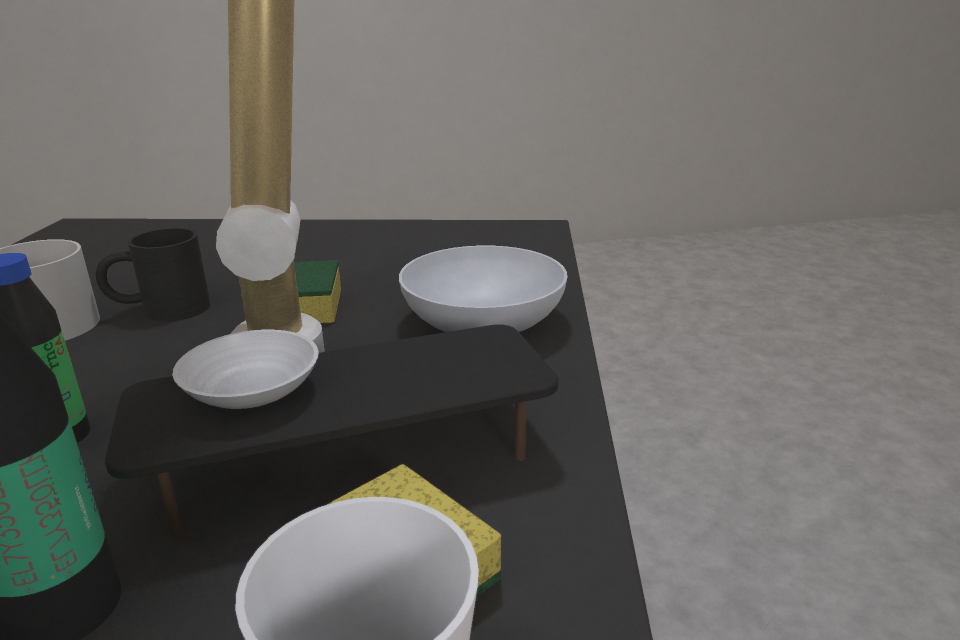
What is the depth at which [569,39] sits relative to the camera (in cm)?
283.4

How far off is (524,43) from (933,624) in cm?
234.3

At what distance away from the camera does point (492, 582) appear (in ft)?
1.311

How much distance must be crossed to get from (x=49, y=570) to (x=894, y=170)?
391.5 cm

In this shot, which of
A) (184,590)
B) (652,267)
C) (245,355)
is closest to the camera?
(184,590)

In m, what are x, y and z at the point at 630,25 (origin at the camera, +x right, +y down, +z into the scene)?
(0.615, -1.203, 2.864)

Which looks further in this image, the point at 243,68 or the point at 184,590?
the point at 243,68

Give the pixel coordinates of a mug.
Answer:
(162, 274)

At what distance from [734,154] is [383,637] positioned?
3.255 m

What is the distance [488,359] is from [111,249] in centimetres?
66.4

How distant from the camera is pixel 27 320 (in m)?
0.485

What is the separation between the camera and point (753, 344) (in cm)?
229.2

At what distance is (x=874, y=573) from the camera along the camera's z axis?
139.7cm

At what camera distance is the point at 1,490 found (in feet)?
1.060

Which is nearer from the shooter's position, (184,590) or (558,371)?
(184,590)

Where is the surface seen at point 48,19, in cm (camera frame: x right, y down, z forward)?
(-148.8, -103.6, 241.8)

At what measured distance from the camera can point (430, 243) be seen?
3.094 ft

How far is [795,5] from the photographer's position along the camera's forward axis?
2982 mm
